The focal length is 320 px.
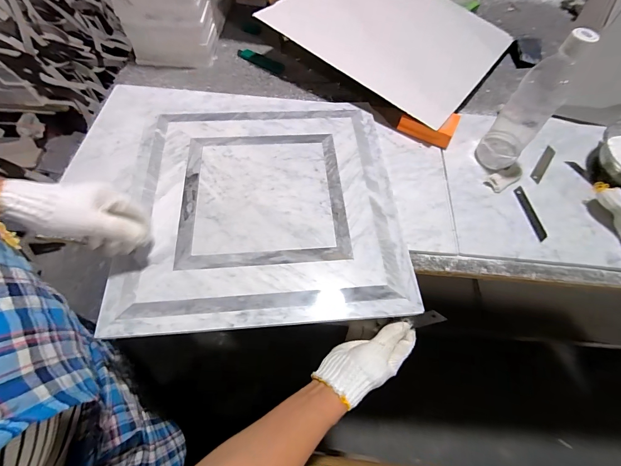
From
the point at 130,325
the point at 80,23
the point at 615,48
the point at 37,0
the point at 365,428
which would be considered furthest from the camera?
the point at 80,23

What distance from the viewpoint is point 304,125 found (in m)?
0.566

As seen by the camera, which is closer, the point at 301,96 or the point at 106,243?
the point at 106,243

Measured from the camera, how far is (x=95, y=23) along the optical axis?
1.649 m

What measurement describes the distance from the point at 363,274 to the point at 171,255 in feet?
0.858

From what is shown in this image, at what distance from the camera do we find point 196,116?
56.5cm

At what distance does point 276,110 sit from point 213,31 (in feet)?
0.833

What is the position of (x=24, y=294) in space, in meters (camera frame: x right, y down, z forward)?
(-0.195, 0.041, 0.216)

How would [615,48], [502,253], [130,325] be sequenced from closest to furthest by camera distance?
[130,325] → [502,253] → [615,48]

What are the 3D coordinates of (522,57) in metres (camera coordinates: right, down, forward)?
(0.484, -0.401, 0.724)

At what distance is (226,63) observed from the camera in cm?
67.3

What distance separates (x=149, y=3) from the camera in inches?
21.99

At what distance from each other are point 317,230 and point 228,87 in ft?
1.241

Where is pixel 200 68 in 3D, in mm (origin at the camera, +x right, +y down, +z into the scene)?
(-229, -342, 660)

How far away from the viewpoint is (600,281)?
18.71 inches

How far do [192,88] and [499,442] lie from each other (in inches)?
58.43

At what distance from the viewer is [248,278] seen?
417mm

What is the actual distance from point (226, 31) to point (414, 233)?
642 millimetres

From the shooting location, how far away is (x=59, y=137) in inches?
63.17

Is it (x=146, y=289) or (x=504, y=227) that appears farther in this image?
(x=504, y=227)

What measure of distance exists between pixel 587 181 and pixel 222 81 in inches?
27.86

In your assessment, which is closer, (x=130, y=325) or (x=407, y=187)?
(x=130, y=325)

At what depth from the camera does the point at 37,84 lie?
1.421 meters
